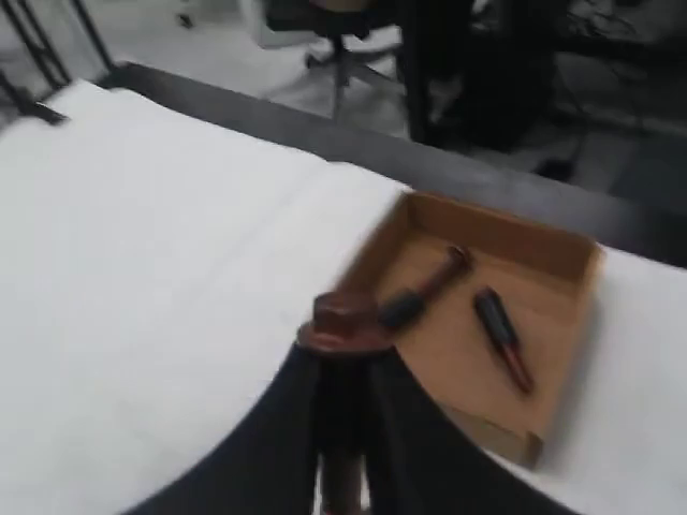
- the cardboard box seen at (x=499, y=224) z-depth: 40.4 centimetres.
- range to the reddish bolt seen at (x=340, y=322): 10.5 centimetres.
- greater camera distance (pixel (x=133, y=203), pixel (x=81, y=78)): Pixel (x=81, y=78).
- lens-to-pixel (x=183, y=454) distance: 34.2 centimetres.
- viewer distance to pixel (x=381, y=465): 8.9 centimetres.
- the reddish bolt seen at (x=340, y=322) to the cardboard box seen at (x=499, y=224) dist: 32.2 centimetres.
- pixel (x=378, y=262) range from camera: 41.1 centimetres.
